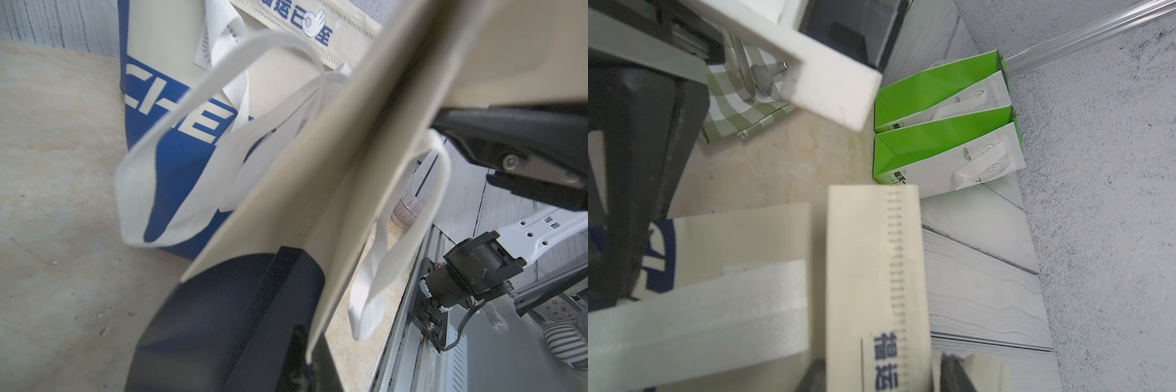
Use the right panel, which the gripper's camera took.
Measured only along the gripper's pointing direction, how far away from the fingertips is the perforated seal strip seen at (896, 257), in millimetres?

10mm

